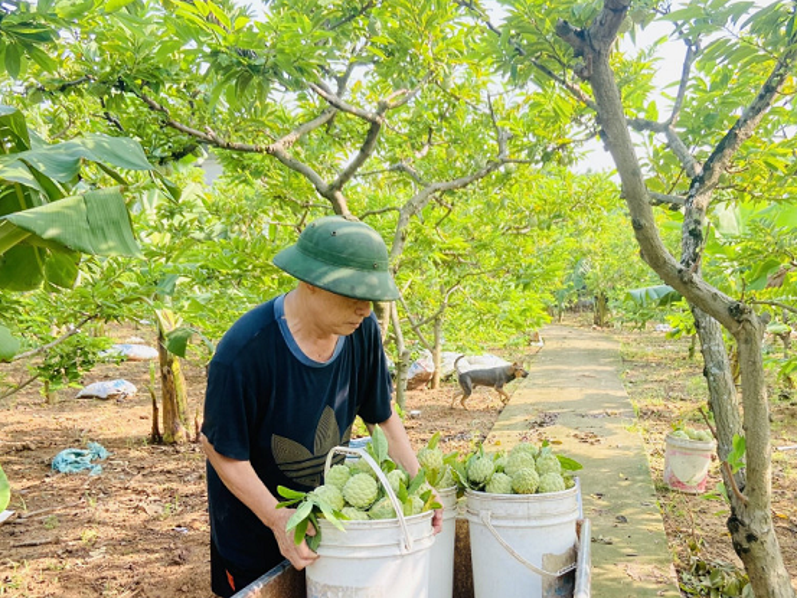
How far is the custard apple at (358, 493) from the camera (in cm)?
157.3
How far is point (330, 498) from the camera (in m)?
1.543
